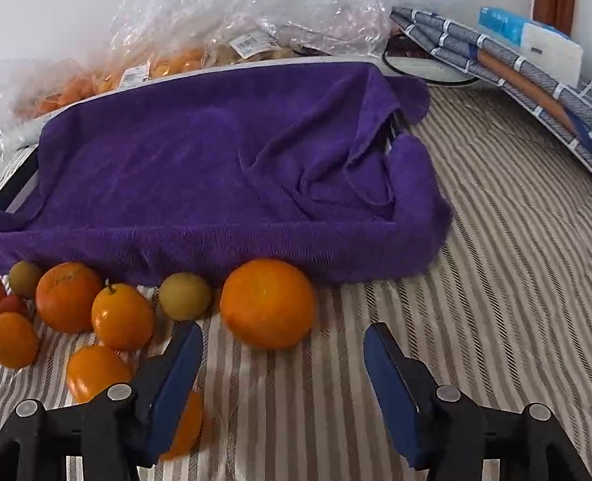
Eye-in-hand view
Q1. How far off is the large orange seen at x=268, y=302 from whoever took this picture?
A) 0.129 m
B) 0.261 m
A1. A

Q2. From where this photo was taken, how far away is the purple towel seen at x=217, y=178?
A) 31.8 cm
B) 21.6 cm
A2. B

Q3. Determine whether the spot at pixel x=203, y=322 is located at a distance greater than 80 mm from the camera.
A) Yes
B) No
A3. A

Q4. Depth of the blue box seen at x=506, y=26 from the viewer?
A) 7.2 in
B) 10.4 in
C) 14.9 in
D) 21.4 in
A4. B

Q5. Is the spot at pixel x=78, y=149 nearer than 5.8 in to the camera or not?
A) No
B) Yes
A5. A

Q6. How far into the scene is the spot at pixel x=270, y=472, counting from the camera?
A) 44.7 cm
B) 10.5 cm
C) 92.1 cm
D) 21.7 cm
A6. B

